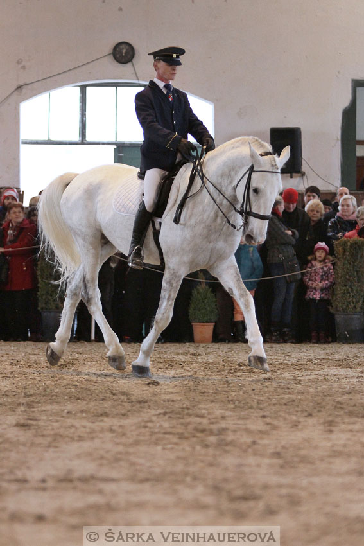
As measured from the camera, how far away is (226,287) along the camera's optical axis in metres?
12.3

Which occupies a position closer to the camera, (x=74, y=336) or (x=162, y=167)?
(x=162, y=167)

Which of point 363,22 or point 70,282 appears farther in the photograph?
point 363,22

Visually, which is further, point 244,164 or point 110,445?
point 244,164

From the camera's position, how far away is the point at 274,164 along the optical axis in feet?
37.1

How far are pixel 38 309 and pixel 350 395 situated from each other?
35.4ft

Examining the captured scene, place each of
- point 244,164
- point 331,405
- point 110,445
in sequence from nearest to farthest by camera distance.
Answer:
point 110,445, point 331,405, point 244,164

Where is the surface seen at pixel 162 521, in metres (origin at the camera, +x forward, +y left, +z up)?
(4.41, 0.06, -0.78)

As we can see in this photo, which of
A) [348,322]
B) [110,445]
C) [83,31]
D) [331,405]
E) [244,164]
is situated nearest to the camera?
[110,445]

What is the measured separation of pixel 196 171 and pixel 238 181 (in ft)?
1.78

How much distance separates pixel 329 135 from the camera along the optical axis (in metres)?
32.2

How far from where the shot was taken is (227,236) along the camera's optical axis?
11961mm

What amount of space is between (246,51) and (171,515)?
2812 cm

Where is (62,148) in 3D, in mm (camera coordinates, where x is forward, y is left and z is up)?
(34875, 2961, 3081)

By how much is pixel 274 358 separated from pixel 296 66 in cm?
1790

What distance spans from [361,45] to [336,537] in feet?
95.3

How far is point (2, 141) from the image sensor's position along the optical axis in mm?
31266

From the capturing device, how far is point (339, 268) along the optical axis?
64.8 feet

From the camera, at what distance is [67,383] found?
35.4 ft

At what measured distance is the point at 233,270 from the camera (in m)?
12.2

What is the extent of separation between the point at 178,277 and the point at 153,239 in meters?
0.71

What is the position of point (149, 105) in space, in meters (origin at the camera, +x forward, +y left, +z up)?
(12.55, 0.29, 1.50)

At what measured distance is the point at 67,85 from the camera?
31.6 m
